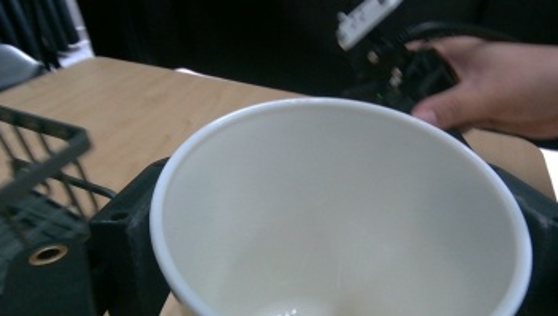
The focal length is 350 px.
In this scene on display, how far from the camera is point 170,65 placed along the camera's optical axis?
4.619 feet

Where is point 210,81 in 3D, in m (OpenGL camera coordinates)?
(-0.087, 0.098, -0.446)

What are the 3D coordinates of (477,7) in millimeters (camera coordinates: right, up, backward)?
(561, 426, -959)

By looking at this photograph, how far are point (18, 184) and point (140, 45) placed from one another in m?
1.29

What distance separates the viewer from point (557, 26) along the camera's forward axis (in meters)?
0.92

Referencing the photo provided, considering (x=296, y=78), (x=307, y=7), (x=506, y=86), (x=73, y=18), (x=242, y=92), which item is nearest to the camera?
(x=506, y=86)

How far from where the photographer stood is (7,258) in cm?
19.2

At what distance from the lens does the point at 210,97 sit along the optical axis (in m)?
0.41

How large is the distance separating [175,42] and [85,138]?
134.3 cm

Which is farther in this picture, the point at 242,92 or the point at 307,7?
the point at 307,7

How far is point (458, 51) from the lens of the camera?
9.37 inches

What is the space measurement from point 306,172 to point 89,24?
4.465 ft

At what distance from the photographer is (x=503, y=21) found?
95.9cm

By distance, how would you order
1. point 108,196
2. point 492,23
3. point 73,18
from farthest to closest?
point 73,18, point 492,23, point 108,196

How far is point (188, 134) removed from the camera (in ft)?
1.15

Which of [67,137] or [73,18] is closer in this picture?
[67,137]

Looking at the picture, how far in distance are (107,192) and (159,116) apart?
0.647 feet

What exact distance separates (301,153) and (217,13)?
1.32 metres

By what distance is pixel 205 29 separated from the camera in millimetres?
1331

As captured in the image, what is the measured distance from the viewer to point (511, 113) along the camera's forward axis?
0.22 metres

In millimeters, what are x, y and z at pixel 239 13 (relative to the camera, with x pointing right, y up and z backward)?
(-142, 520, -1245)

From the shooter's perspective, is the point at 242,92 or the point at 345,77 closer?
the point at 242,92

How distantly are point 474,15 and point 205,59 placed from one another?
952 millimetres
